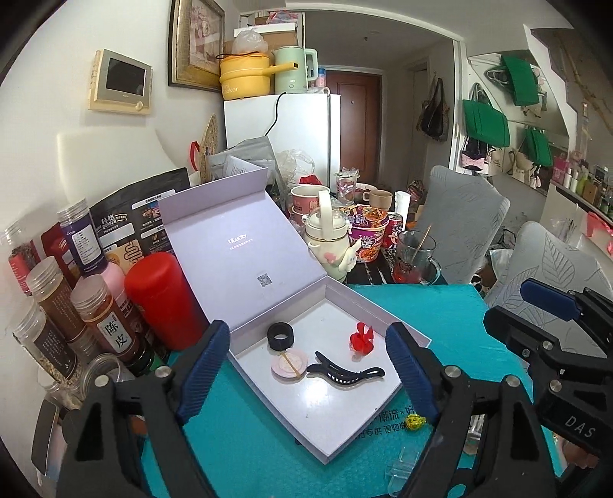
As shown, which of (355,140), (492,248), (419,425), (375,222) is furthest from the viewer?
(355,140)

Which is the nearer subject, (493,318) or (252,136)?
(493,318)

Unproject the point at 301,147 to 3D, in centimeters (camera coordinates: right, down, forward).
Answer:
(-1.6, -48.1, 93.4)

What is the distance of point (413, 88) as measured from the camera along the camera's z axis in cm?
216.4

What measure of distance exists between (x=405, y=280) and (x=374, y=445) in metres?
0.342

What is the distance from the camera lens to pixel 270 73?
2.414 feet

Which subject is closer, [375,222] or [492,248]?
[375,222]

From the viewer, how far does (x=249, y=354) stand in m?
0.348

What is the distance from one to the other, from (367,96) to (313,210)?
372.4 cm

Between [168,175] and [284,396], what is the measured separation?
40.5cm

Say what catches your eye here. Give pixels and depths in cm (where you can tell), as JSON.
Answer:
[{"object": "black hair clip", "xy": [345, 374], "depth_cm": 30.1}, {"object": "black ring", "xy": [281, 335]}, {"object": "red canister", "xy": [165, 295], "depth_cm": 29.5}, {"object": "red propeller", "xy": [361, 341], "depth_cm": 33.9}, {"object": "open lavender box", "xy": [385, 316], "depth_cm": 35.2}, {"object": "cream kettle", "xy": [330, 241], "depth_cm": 42.9}]

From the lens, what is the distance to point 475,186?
2.191 ft

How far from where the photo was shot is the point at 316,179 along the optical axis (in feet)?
2.649

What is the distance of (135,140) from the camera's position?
1.382ft

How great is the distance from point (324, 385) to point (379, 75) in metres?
4.074

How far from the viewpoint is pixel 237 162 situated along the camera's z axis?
21.56 inches

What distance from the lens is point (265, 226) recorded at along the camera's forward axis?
43.0 centimetres

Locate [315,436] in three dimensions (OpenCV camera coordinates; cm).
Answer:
(1.4, 22.6, 23.8)
